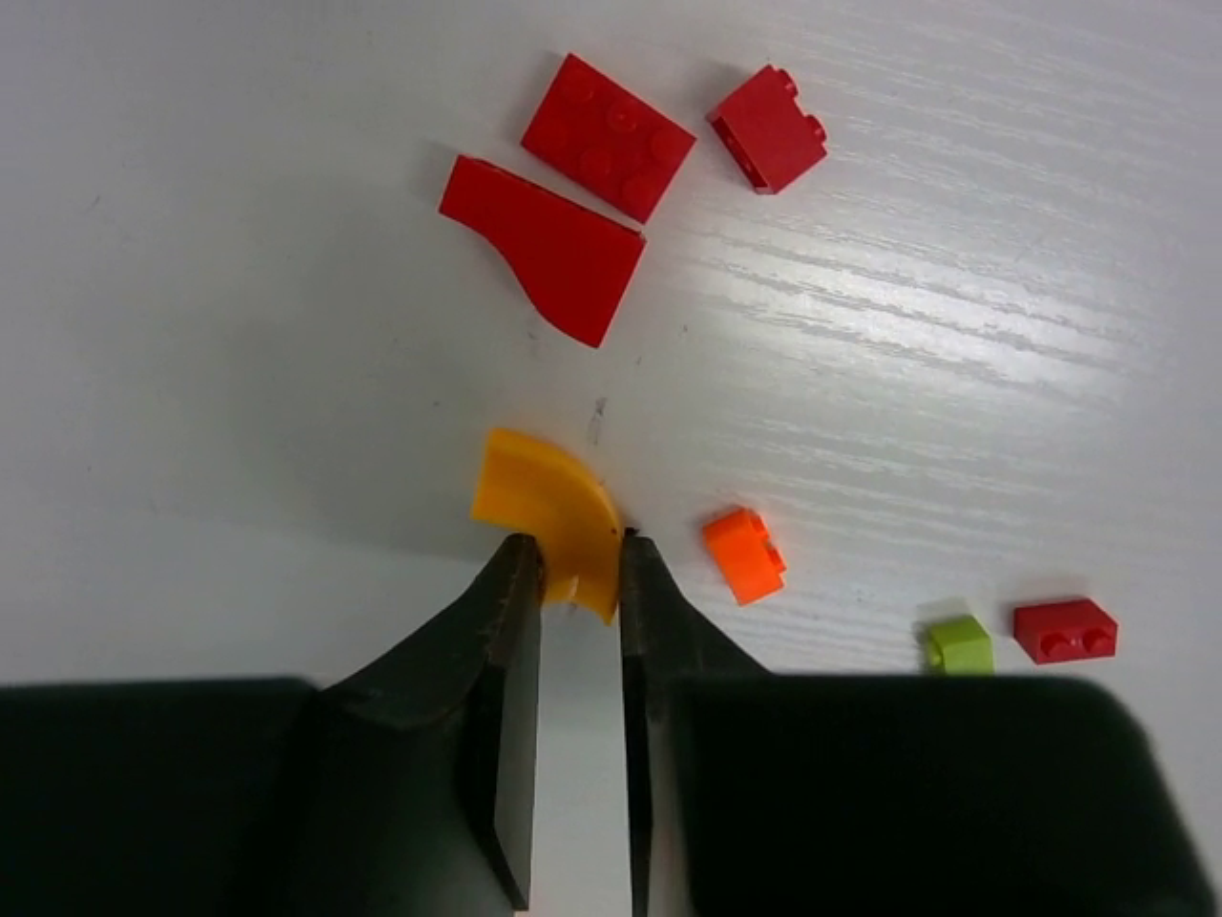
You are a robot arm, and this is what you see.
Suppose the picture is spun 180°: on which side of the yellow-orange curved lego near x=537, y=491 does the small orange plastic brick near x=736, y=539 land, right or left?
left
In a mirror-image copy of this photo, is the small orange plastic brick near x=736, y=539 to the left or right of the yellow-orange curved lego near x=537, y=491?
left
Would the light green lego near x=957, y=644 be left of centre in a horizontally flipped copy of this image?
yes
